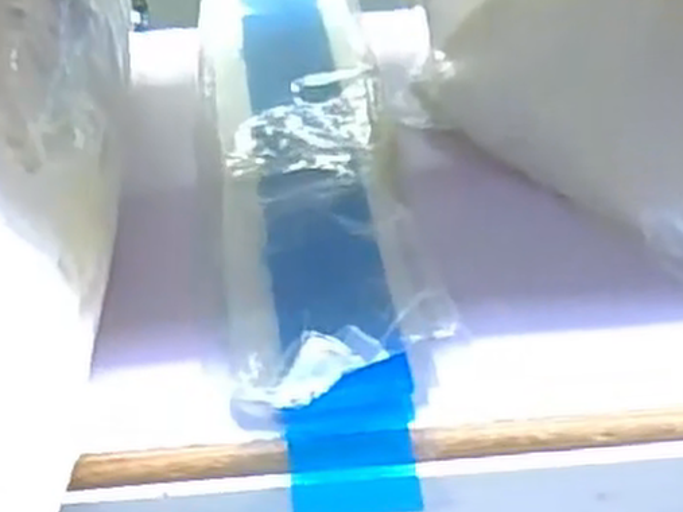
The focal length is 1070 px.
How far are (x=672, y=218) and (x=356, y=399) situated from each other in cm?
13.9

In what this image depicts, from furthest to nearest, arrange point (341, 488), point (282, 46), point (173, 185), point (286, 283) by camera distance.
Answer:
point (282, 46), point (173, 185), point (286, 283), point (341, 488)

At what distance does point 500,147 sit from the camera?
450 mm

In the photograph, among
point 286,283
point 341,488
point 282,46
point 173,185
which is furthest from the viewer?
point 282,46

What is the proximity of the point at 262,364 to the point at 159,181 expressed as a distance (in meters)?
0.120

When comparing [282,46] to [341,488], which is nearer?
[341,488]

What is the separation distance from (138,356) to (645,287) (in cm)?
18.5

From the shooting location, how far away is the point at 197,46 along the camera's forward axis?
0.534 meters

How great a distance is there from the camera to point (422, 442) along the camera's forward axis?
0.359 metres

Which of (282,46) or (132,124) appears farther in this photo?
(282,46)

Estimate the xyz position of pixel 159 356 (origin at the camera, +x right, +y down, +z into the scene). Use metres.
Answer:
(-0.063, 0.035, 0.370)

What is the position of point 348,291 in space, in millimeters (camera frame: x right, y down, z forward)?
(2, 13, 374)

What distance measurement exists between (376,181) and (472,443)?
0.126 meters

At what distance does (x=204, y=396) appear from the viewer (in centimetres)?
36.6

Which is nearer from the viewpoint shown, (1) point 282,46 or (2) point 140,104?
(2) point 140,104

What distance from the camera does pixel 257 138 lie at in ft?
1.546

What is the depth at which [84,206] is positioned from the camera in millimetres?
359

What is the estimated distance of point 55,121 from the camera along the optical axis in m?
0.357

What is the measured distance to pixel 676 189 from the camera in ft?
1.285

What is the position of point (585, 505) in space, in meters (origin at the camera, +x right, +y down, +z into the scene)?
(0.086, 0.088, 0.375)

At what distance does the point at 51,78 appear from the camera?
36.3 cm

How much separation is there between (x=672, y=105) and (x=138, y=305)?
20.3cm

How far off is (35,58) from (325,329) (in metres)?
0.131
